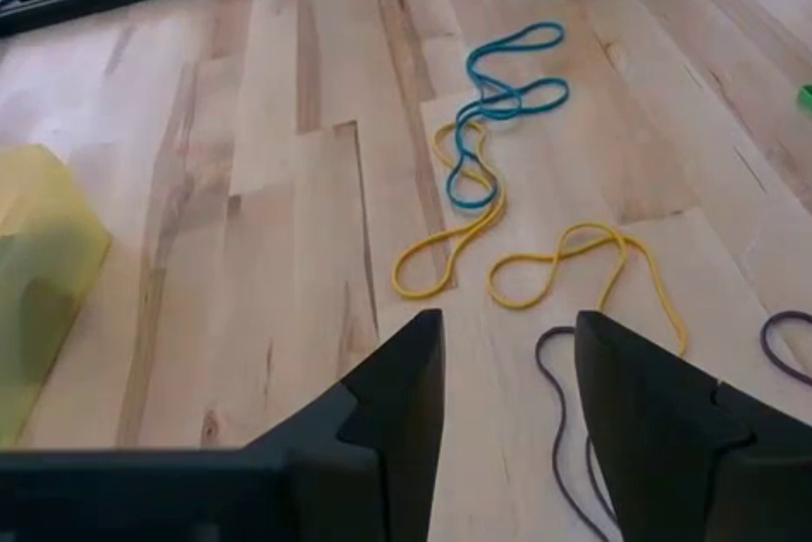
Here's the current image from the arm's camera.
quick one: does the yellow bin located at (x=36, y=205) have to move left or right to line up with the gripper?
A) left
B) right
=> B) right
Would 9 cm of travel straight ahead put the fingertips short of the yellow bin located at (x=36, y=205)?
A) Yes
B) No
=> A) Yes
